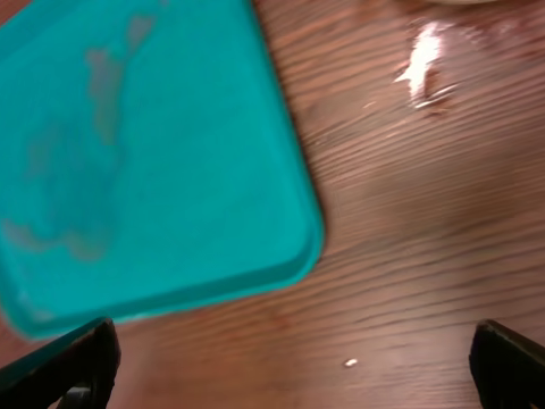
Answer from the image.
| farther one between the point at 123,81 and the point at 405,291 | point at 123,81 |
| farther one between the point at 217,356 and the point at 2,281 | point at 2,281 |
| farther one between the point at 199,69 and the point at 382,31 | point at 199,69 |
